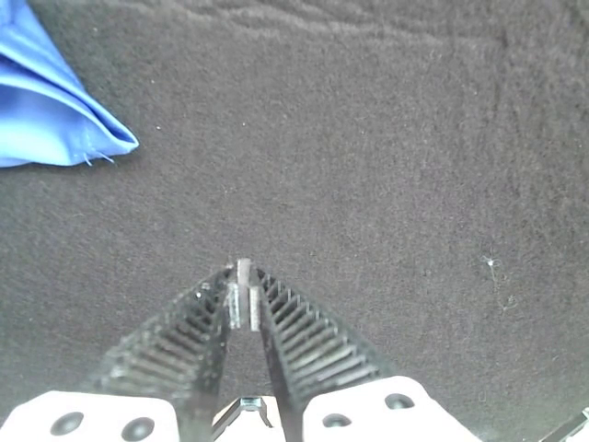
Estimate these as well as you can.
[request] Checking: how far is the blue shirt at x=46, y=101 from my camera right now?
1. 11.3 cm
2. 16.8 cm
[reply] 2
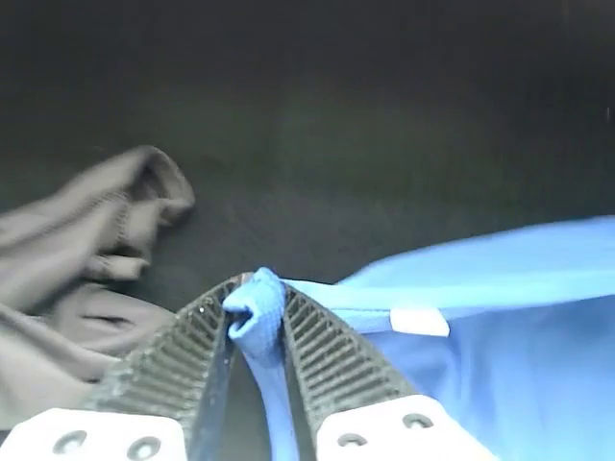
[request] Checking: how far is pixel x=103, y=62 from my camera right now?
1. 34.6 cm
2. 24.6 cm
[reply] 2
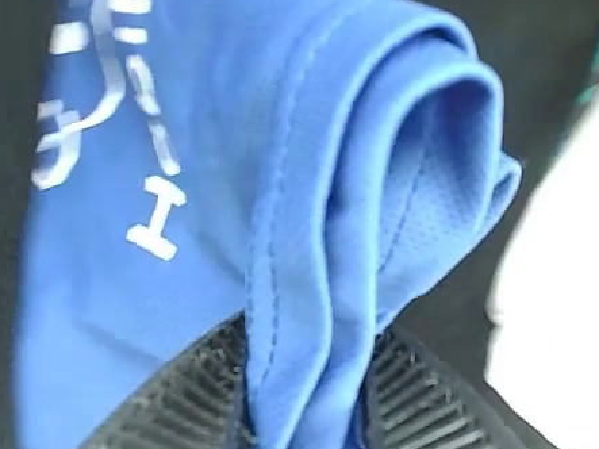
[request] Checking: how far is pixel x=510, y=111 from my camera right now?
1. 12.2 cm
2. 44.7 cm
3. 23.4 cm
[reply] 3
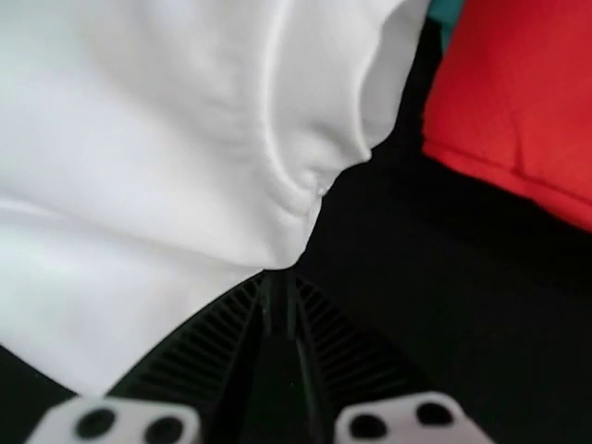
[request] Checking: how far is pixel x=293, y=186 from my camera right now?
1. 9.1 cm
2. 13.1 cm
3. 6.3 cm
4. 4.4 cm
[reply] 2
